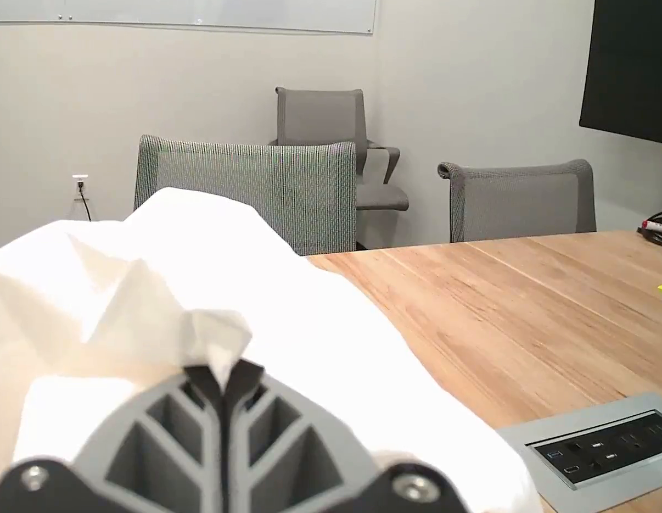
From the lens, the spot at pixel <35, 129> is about 7.0 feet away.
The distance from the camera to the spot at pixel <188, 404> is 0.3 feet.
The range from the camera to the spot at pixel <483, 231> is 3.8 feet.
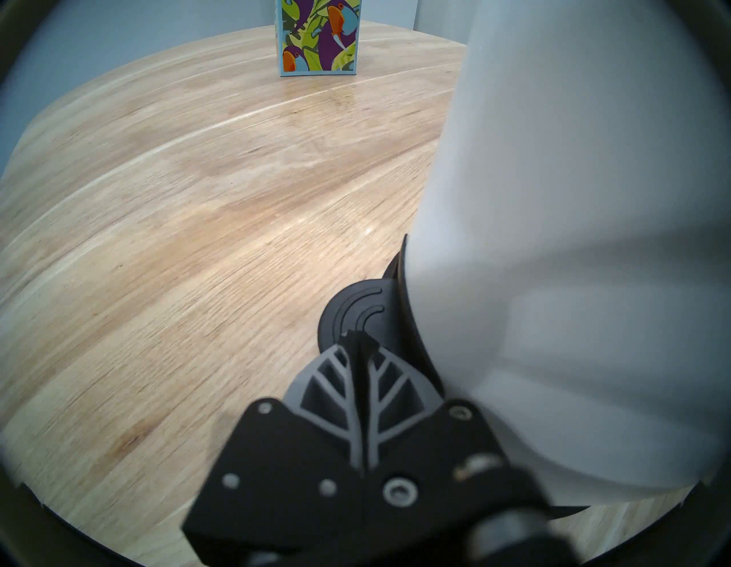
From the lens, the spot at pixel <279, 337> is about 0.5 feet away.
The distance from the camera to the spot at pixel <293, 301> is 0.5 feet.
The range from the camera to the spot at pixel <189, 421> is 0.4 feet.
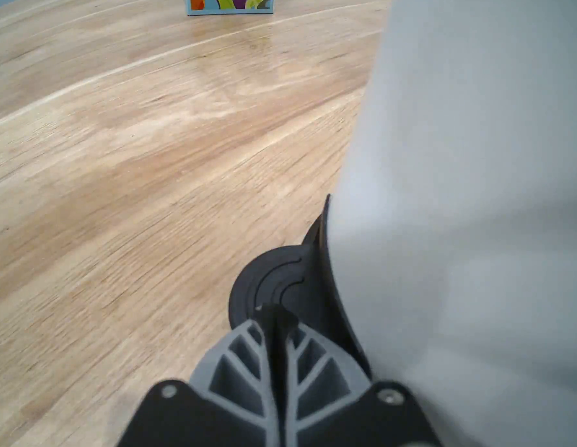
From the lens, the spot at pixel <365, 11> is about 1.5 feet away.
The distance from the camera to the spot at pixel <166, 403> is 0.2 feet.
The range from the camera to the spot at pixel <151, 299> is 0.5 feet.
